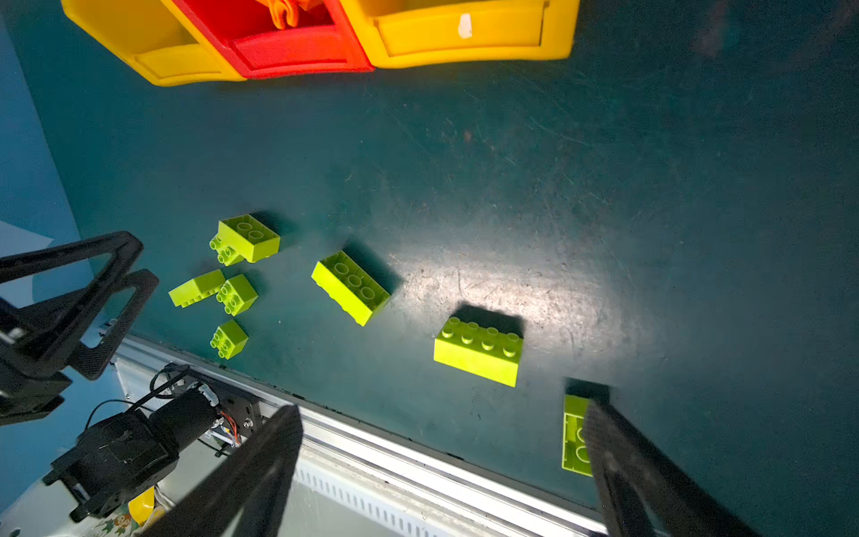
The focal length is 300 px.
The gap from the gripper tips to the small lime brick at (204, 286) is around 0.364 m.
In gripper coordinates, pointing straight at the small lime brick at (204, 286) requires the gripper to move down.
